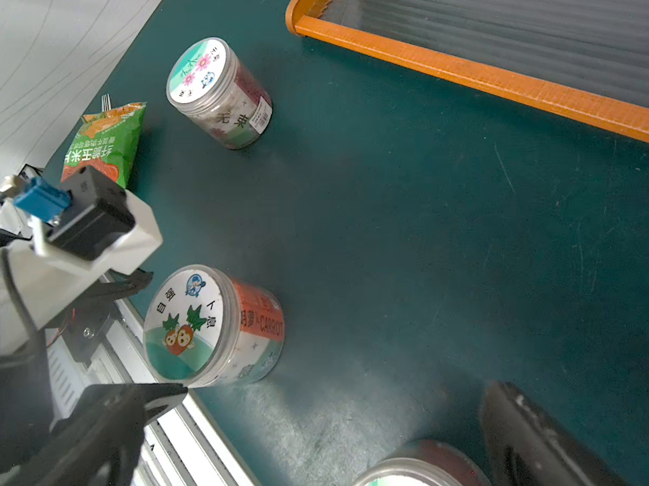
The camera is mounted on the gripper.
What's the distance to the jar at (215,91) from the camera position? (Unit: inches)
14.3 in.

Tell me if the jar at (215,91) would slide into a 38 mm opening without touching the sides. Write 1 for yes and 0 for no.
0

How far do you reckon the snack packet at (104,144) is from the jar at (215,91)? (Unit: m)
That's roughly 0.227 m.

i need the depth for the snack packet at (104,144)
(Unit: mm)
Looks like 492 mm.

